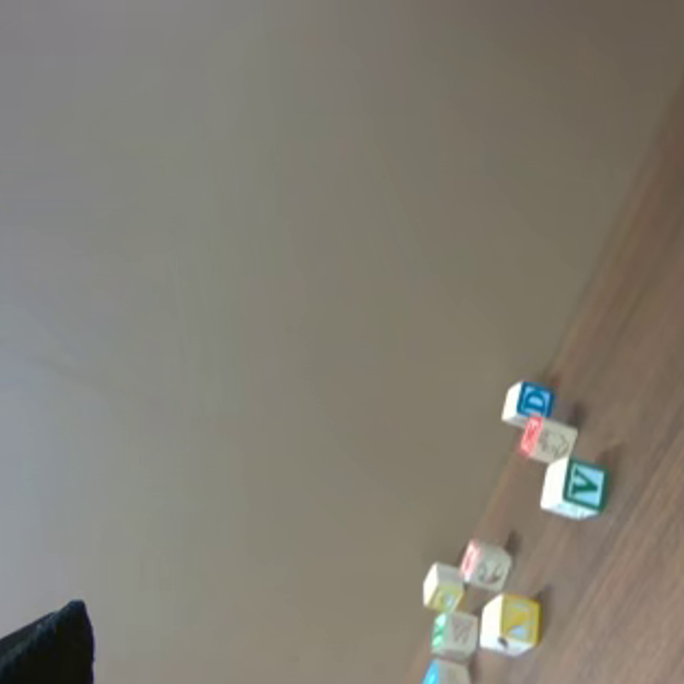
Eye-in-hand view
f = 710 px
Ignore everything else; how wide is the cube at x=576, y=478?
approximately 4.0 centimeters
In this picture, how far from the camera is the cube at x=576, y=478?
approximately 44.6 centimeters
